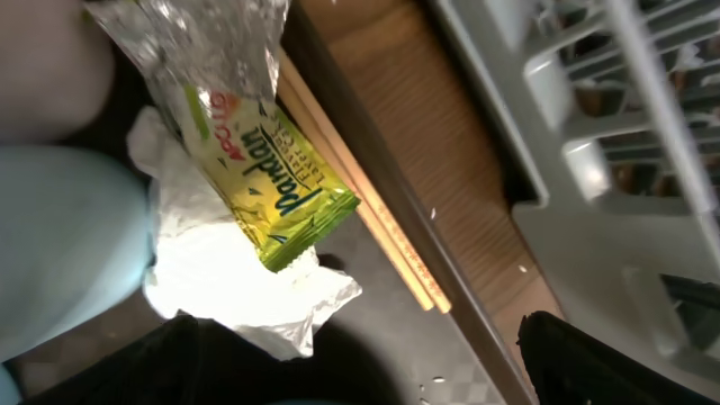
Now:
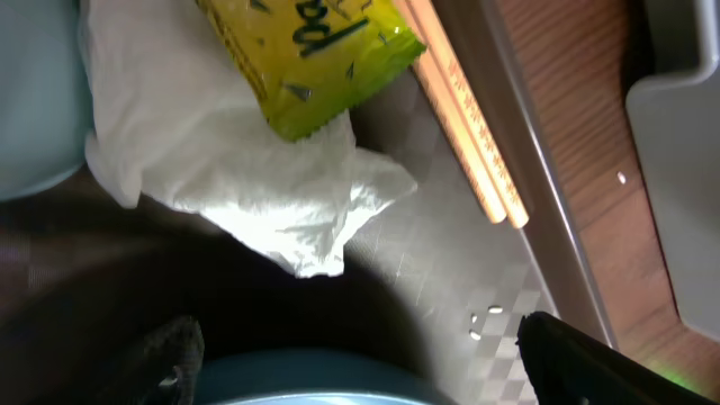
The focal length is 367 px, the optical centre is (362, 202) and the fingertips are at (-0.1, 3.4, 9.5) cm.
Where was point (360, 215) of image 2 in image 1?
[325, 312]
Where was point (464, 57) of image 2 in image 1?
[388, 201]
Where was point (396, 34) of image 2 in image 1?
[341, 194]
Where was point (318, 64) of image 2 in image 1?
[291, 220]
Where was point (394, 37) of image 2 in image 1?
[340, 196]
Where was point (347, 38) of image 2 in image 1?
[309, 201]
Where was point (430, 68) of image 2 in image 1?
[366, 210]
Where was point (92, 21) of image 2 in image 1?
[161, 212]
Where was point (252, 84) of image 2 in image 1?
[251, 240]
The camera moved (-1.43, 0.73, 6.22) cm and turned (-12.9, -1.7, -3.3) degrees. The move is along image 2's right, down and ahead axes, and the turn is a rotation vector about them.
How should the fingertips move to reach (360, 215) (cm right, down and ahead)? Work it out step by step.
Match in image 1: (325, 312)
Lens distortion: small
With the camera's turn undone = (325, 312) rotated by (12.9, 1.7, 3.3) degrees = (334, 224)
Shift in x = 334 - 360 = -26 px
Pixels from centre = 334 - 362 = -28 px
Depth = (focal length * move right - pixels from centre * move ahead) / shift = (367 * (-1.43) - (-28) * 6.22) / (-26) = (-524.81 - (-174.16)) / (-26) = -350.65 / (-26) = 13.5 cm
Right of the camera = (x - centre x) * depth / focal length = (360 - 362) * 13.5 / 367 = -0.1 cm
Down from the camera = (y - centre y) * depth / focal length = (215 - 202) * 13.5 / 367 = 0.5 cm
Offset = (right, down, depth) - fingertips = (-0.1, 0.5, 13.5) - (-0.1, 3.4, 9.5) = (0.0, -2.9, 4.0) cm
Would the fingertips close on that exact spot? no
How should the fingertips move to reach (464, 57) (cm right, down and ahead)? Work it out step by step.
Match in image 1: (388, 201)
Lens distortion: small
With the camera's turn undone = (388, 201) rotated by (12.9, 1.7, 3.3) degrees = (402, 119)
Shift in x = 402 - 464 = -62 px
Pixels from centre = 402 - 362 = 40 px
Depth = (focal length * move right - pixels from centre * move ahead) / shift = (367 * (-1.43) - 40 * 6.22) / (-62) = (-524.81 - 248.8) / (-62) = -773.61 / (-62) = 12.5 cm
Right of the camera = (x - centre x) * depth / focal length = (464 - 362) * 12.5 / 367 = 3.5 cm
Down from the camera = (y - centre y) * depth / focal length = (57 - 202) * 12.5 / 367 = -4.9 cm
Offset = (right, down, depth) - fingertips = (3.5, -4.9, 12.5) - (-0.1, 3.4, 9.5) = (3.6, -8.3, 3.0) cm
Would the fingertips close on that exact spot? no
